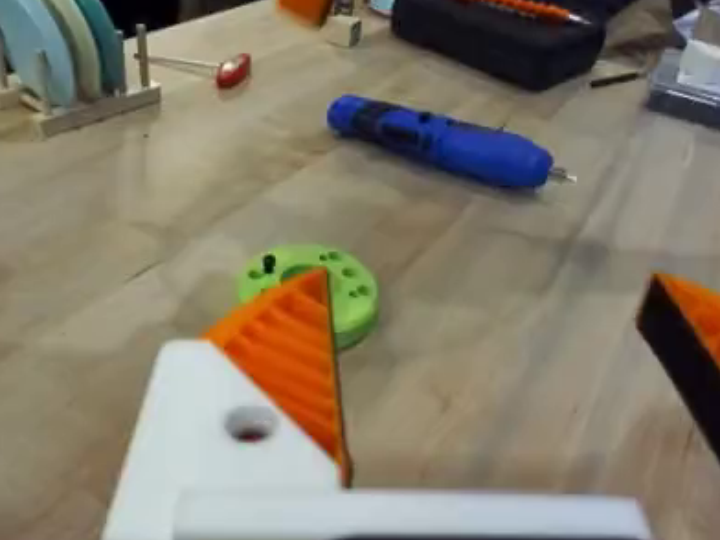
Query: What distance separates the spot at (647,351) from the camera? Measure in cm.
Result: ~44.6 centimetres
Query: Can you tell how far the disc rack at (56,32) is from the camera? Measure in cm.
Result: ~52.1 centimetres
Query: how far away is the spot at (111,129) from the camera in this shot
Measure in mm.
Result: ~587 millimetres
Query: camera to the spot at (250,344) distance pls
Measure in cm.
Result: ~16.2 centimetres
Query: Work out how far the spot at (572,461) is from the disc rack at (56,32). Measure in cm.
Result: ~48.6 centimetres
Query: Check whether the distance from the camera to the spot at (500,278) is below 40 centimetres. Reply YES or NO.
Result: NO
